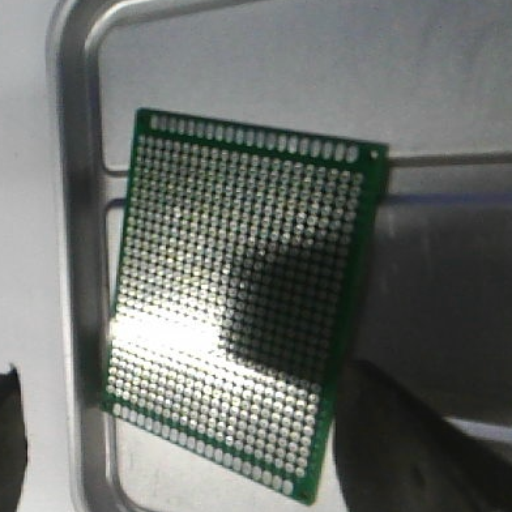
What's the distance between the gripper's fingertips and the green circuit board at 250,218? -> About 48 mm.
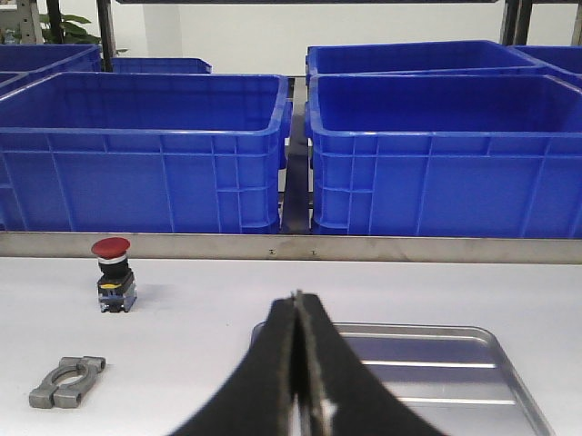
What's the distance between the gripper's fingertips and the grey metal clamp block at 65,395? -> About 325 mm.
